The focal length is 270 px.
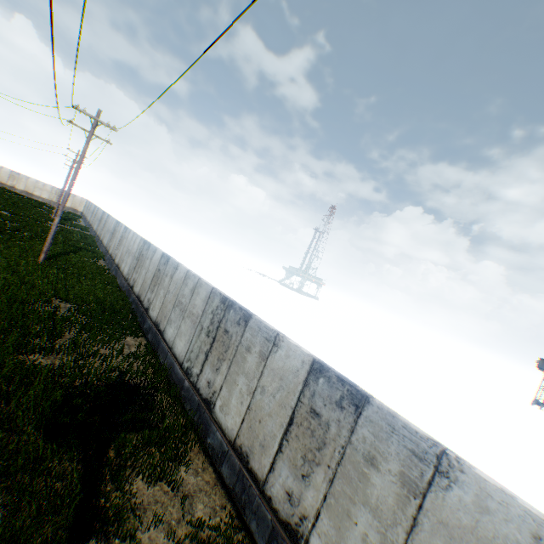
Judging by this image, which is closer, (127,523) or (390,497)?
(390,497)

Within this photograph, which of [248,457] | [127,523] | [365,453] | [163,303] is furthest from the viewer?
[163,303]

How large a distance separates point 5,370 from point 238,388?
570 cm

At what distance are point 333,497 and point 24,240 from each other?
2474cm

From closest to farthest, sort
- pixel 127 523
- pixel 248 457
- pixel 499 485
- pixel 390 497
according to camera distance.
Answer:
pixel 499 485 → pixel 390 497 → pixel 127 523 → pixel 248 457

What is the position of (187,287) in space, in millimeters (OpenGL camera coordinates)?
(-3340, -621, -10742)

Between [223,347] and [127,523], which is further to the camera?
[223,347]

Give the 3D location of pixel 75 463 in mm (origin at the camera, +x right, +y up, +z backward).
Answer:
(-4002, -3898, -5531)

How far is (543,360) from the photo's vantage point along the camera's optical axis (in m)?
48.7

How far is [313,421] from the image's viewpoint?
5176mm

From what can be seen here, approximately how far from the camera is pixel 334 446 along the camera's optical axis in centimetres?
475

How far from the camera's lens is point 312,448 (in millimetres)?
5035

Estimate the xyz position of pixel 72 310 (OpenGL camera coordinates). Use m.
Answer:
(-8.66, -1.68, -11.81)

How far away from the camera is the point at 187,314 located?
397 inches

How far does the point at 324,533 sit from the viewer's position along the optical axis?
4461 millimetres

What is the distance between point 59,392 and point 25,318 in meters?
5.55

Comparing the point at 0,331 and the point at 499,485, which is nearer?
the point at 499,485

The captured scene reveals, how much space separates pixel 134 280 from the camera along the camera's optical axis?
1612 centimetres

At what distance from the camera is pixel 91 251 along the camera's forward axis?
2473 centimetres

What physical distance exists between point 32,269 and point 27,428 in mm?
11941

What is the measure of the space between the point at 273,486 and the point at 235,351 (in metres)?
3.11

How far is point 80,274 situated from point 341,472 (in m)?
17.9

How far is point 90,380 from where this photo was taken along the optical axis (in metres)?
7.86
